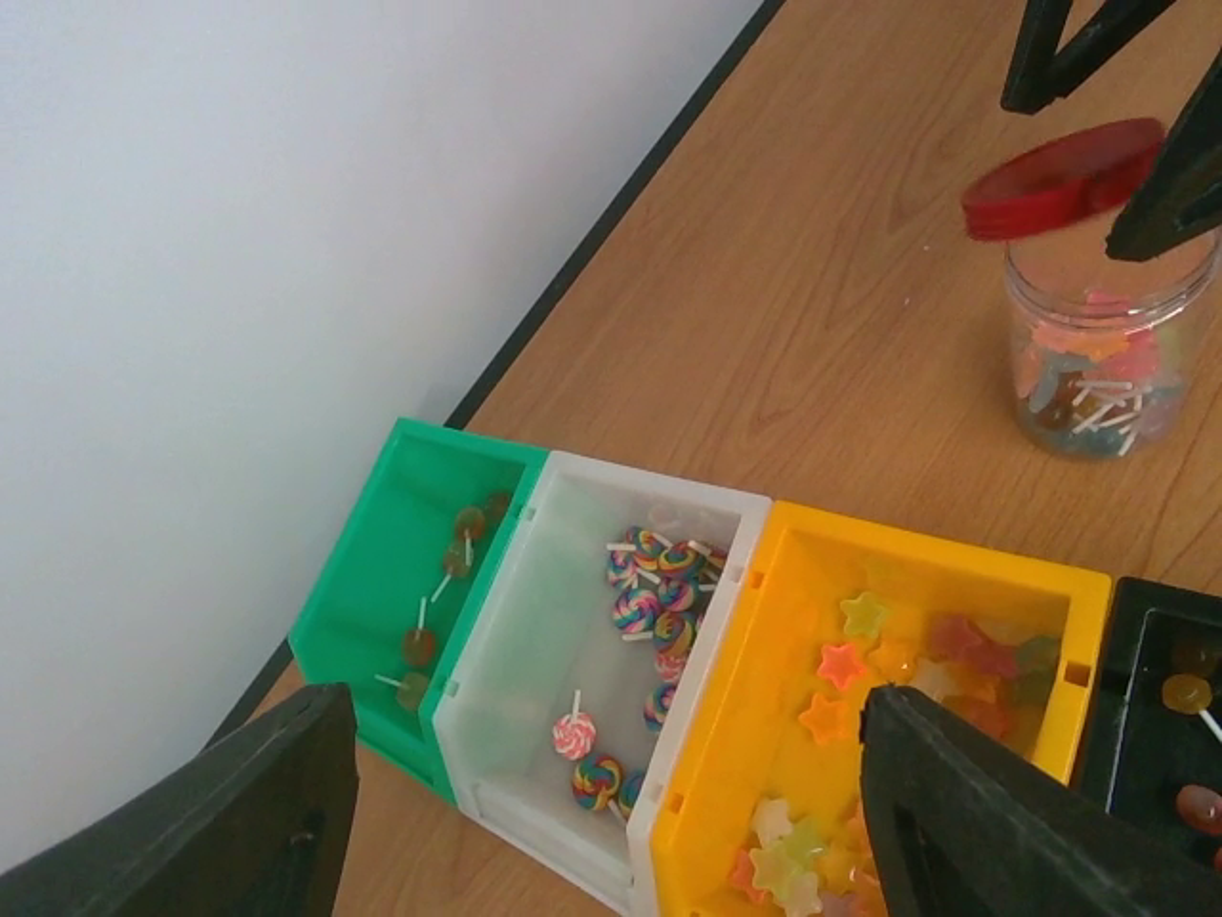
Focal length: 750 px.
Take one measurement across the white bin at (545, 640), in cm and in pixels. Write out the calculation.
True size ~ 18.1 cm
Edge pixels: (533, 857), (642, 471)
Size in pixels = sqrt((642 - 533)**2 + (857 - 471)**2) = 401 px
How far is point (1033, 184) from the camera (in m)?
0.241
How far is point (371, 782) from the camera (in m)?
0.443
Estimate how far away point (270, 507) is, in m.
0.493
